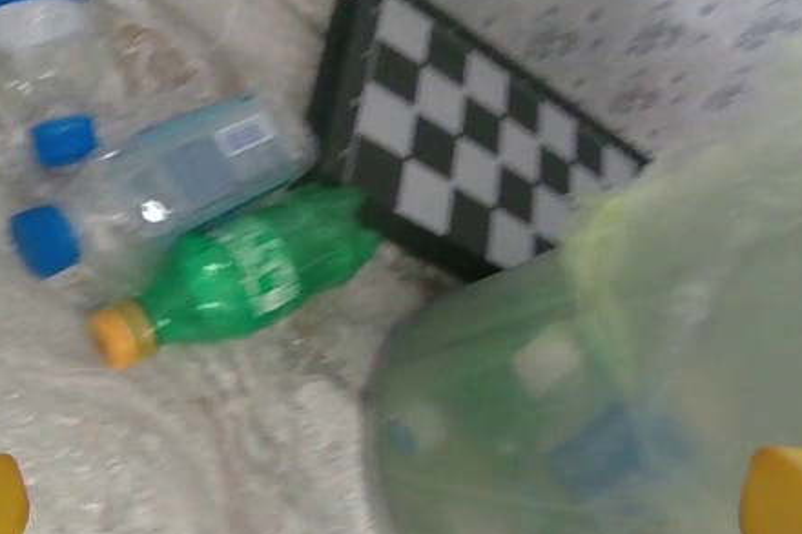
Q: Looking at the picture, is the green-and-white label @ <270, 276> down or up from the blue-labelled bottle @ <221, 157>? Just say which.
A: down
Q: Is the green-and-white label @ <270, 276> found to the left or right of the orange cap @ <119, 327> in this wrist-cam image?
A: right
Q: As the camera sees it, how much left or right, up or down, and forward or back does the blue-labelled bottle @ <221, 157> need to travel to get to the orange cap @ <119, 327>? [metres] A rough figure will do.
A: left: 0.04 m, down: 0.08 m, back: 0.04 m
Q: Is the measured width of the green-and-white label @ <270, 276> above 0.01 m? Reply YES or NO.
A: YES
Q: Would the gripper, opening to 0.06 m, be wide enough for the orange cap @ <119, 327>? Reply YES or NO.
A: YES
